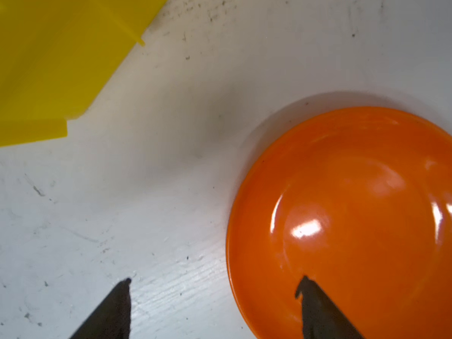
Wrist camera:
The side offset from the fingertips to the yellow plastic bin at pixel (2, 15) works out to 5.2cm to the left.
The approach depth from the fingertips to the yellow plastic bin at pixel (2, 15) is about 1.0cm.
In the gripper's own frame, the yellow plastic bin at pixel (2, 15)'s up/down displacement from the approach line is 8.6cm up.
